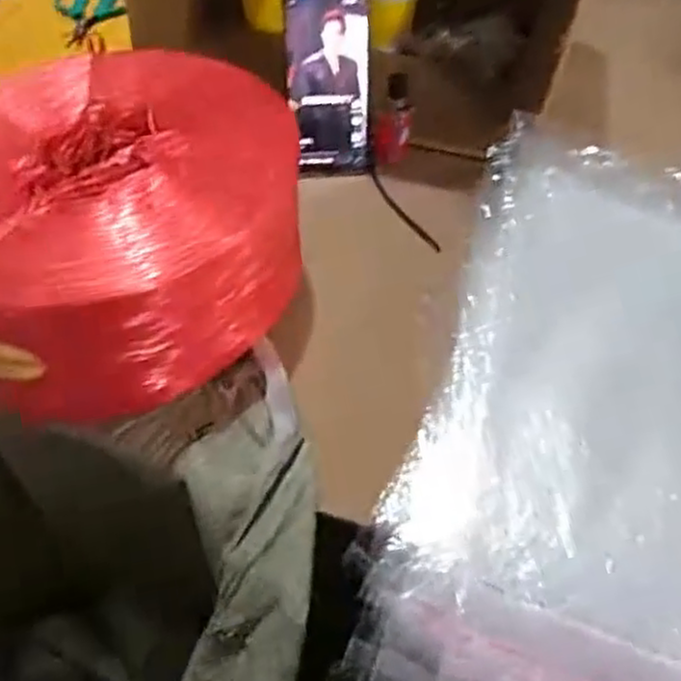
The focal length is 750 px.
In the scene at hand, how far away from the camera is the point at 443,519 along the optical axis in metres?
0.457

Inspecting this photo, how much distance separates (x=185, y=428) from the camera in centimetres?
51.2

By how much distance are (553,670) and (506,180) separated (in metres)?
0.376

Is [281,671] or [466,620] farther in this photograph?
[281,671]

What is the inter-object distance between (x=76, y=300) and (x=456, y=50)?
51.4cm

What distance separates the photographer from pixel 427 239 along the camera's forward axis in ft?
2.187

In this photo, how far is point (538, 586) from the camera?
1.424 feet

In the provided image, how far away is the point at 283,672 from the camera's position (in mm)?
470

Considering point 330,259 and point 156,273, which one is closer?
point 156,273

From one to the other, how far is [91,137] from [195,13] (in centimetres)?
37.1

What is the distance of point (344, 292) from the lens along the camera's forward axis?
0.635 meters

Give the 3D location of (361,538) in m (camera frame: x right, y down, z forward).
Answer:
(0.013, 0.125, 0.477)

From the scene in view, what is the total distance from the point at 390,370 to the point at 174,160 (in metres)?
0.245

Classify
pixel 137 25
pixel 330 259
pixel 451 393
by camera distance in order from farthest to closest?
pixel 137 25, pixel 330 259, pixel 451 393

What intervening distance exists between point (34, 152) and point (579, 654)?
1.556 feet

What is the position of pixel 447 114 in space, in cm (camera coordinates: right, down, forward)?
(11.7, -25.0, 81.6)

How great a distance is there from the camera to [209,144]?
515 millimetres

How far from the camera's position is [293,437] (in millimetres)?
488

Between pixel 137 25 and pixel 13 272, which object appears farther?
pixel 137 25

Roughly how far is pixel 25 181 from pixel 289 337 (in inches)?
8.46

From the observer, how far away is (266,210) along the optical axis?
52.3cm

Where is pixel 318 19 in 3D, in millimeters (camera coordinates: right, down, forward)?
(-20, -282, 645)

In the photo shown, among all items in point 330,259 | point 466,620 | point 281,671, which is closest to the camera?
point 466,620
